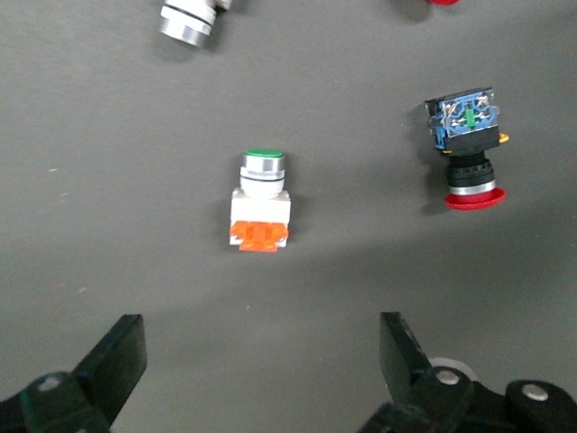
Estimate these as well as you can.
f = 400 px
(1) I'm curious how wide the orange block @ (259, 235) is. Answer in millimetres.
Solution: 19 millimetres
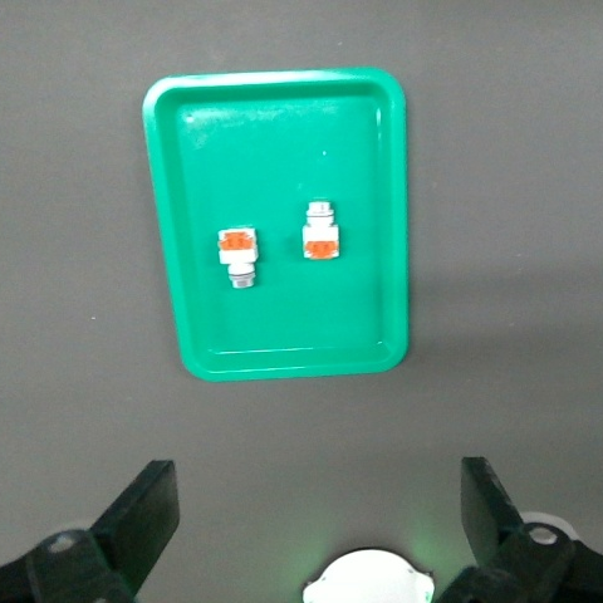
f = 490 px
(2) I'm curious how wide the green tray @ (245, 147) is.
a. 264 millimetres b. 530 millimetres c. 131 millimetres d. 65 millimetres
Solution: a
